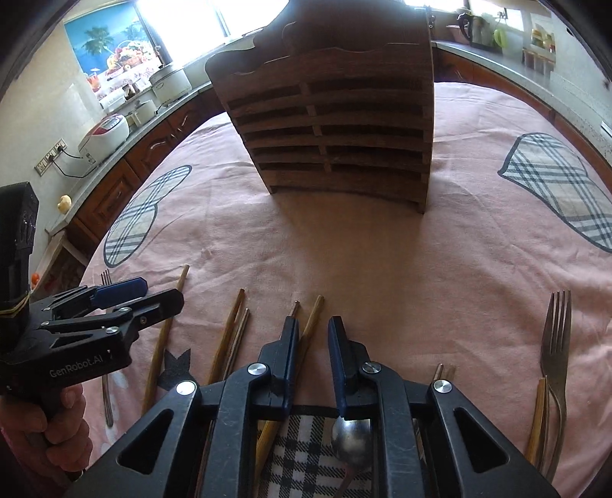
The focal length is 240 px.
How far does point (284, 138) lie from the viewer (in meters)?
0.15

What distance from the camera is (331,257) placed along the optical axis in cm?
15.5

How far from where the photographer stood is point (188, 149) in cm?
39.0

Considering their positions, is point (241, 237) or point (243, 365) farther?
point (241, 237)

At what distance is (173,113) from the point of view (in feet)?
3.26

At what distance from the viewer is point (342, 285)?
0.14 meters

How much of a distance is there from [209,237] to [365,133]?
0.16 meters

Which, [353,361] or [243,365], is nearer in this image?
[353,361]

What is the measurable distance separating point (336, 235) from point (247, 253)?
0.07m

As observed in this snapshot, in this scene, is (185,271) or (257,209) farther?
(257,209)

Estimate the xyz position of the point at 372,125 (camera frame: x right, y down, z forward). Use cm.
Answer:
(3.7, -8.2, 12.1)

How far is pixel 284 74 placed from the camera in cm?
10.7

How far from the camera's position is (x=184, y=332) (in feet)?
0.49

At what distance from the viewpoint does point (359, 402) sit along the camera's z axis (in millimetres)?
68

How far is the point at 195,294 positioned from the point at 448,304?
0.18 m

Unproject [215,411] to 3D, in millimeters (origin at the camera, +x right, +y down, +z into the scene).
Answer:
(-33, 51, 64)

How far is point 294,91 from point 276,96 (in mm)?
14

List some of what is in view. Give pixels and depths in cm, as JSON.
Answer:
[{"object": "spoon", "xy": [350, 436], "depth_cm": 8.7}]
